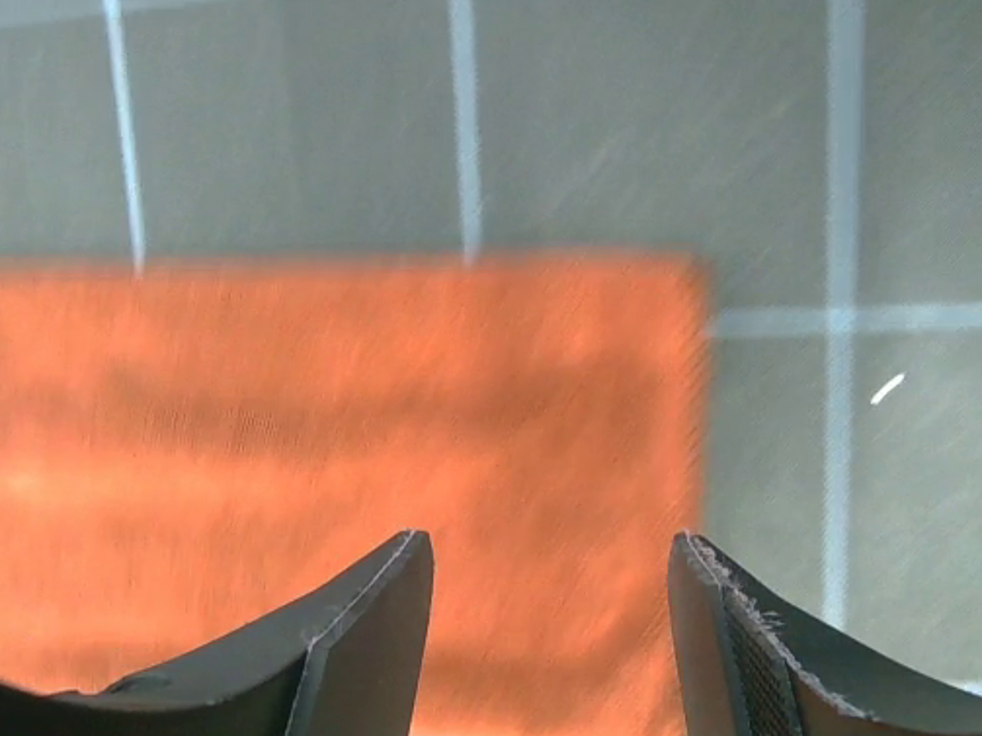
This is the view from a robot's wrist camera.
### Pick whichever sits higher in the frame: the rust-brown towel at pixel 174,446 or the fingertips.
The rust-brown towel at pixel 174,446

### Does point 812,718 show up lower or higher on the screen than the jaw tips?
Lower

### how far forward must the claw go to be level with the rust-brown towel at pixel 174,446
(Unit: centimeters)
7.1 cm

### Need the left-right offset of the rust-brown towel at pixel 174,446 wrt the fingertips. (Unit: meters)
Left 0.116 m

